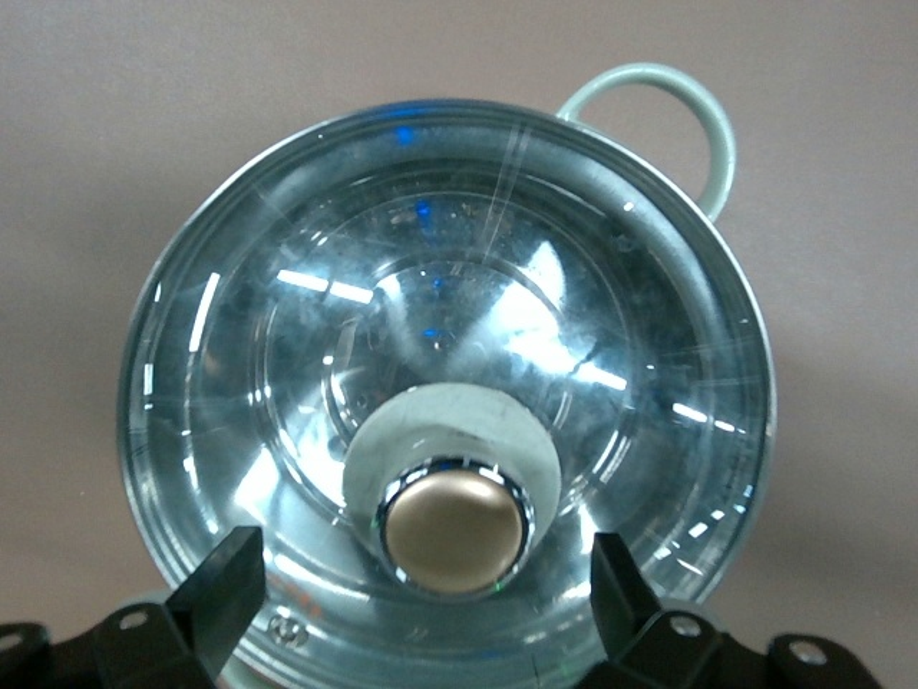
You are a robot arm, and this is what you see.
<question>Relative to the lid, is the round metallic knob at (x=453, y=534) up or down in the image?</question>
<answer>down</answer>
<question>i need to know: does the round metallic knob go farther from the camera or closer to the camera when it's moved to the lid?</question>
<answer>farther</answer>
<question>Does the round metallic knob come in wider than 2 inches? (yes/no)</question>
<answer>no</answer>
